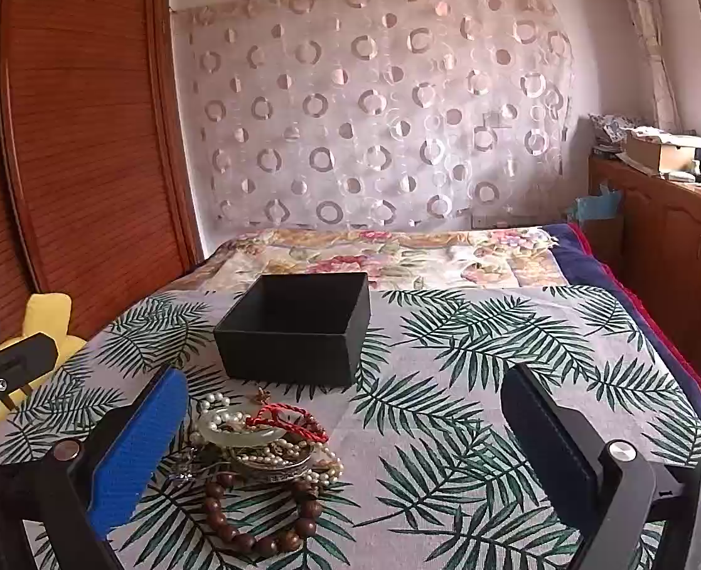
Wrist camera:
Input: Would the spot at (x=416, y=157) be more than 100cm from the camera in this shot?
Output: yes
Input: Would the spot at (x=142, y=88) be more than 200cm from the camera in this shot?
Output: no
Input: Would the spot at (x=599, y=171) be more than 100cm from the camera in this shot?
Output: yes
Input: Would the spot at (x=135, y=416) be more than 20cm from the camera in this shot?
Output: no
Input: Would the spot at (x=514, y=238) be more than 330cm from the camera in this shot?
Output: no
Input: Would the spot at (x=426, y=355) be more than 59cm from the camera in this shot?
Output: no
